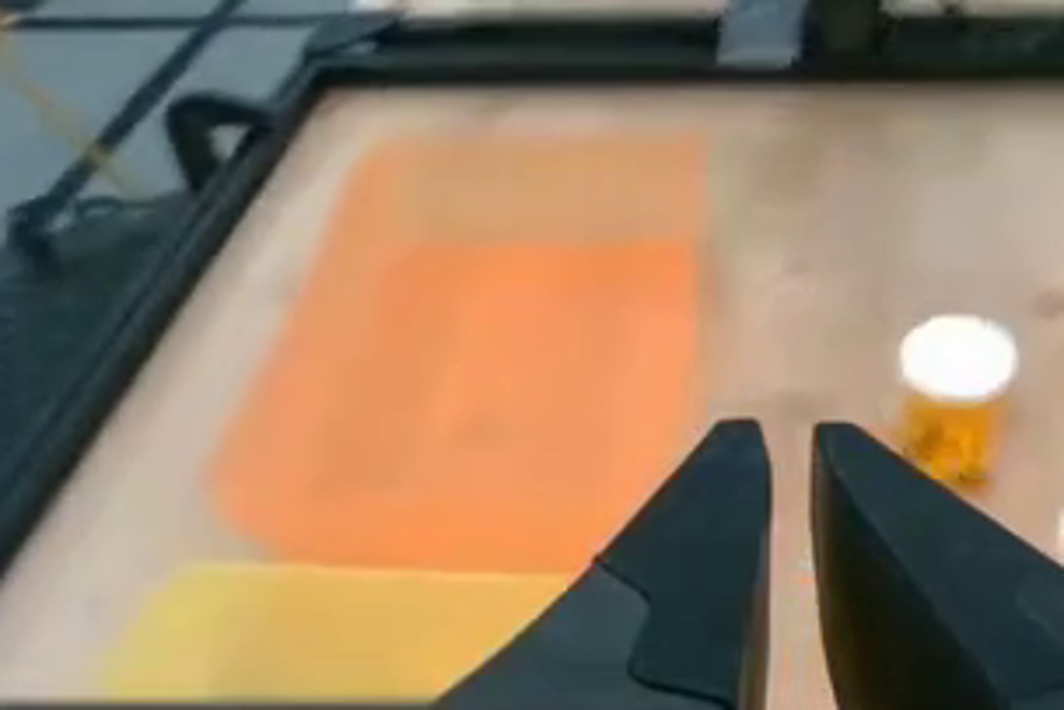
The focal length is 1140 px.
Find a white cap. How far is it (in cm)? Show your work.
Location: (953, 355)
Opposite edges: (901, 358), (1016, 358)
Size in the image = 1016 - 901 = 115 px
Physical size ~ 4.6 cm
Depth = focal length * physical size / size in the image = 1140 * 4.6 / 115 = 45.6 cm
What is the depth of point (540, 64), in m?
0.770
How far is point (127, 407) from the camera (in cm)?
55.7
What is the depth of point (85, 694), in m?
0.436
